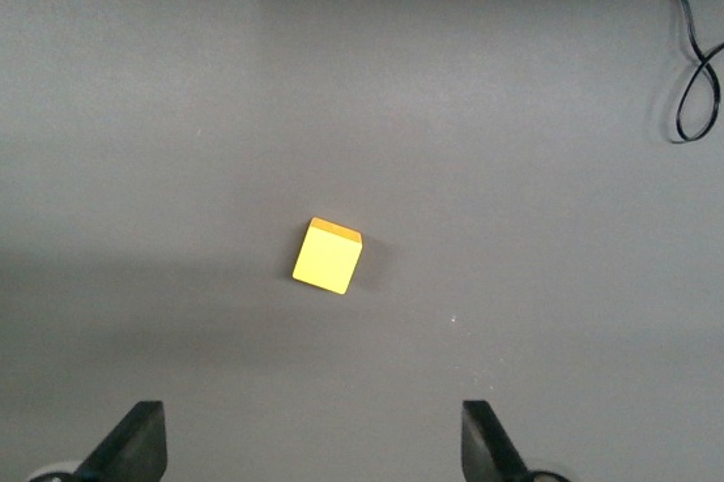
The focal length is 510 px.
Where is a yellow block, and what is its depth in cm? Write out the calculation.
Pixel: (331, 247)
Opposite edges: (301, 246), (354, 265)
Size in the image = sqrt((354 - 301)^2 + (265 - 246)^2) = 56 px
True size ≈ 5.0 cm
Distance from the camera = focal length * true size / size in the image = 510 * 5.0 / 56 = 45.5 cm
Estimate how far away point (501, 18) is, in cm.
45.8
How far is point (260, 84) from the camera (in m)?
0.470
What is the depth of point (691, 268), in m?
0.506
